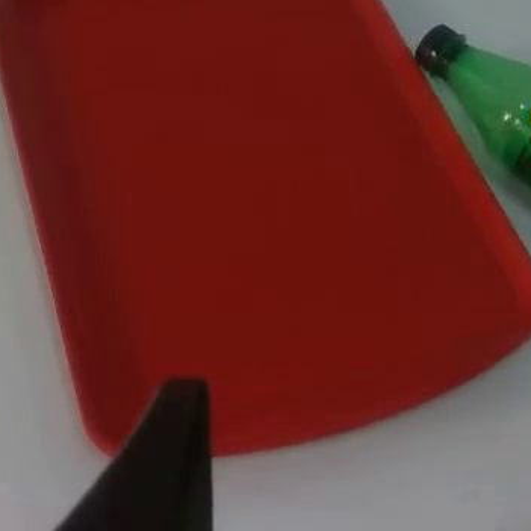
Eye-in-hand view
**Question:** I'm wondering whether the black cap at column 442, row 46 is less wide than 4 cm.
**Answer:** Yes

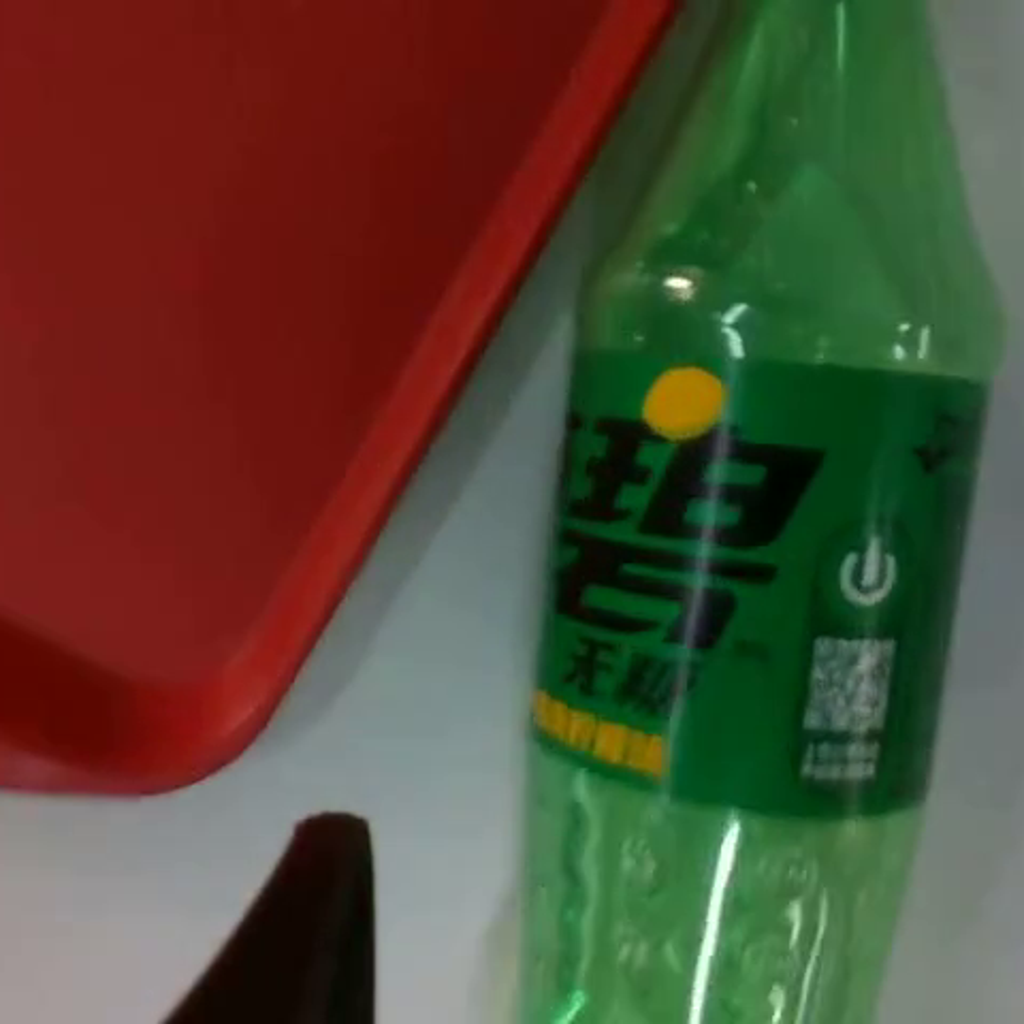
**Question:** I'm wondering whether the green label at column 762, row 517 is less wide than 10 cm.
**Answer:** Yes

